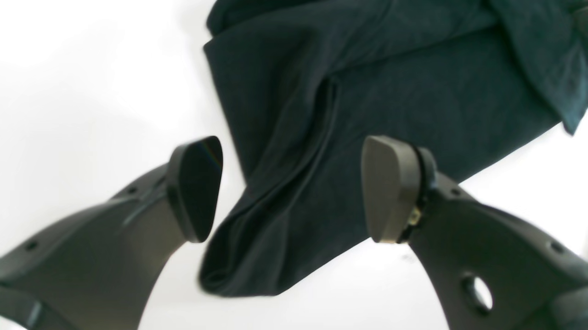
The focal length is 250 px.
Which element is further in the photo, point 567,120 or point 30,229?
point 567,120

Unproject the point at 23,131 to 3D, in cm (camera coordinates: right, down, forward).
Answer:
(-18.9, -2.5, 16.7)

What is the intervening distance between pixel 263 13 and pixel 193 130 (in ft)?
0.34

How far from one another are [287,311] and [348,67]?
209mm

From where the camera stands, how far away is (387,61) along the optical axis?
0.698 ft

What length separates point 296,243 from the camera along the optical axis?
202 millimetres

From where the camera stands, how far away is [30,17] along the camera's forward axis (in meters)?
0.17

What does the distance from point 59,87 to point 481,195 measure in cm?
35.4

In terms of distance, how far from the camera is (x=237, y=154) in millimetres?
194

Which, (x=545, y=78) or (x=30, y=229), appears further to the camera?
(x=545, y=78)

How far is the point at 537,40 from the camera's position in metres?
0.23

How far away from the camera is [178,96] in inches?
7.27

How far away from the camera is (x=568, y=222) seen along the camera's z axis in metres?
0.26

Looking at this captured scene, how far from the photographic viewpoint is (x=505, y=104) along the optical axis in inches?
9.15

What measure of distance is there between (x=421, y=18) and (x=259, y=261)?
0.788 feet

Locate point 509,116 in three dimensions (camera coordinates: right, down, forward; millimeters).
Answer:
(199, -49, 234)

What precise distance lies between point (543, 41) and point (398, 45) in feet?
0.51

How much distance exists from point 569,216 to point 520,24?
20.2 cm

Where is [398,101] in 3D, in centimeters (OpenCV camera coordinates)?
(8.6, -5.7, 21.5)

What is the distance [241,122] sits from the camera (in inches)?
7.51
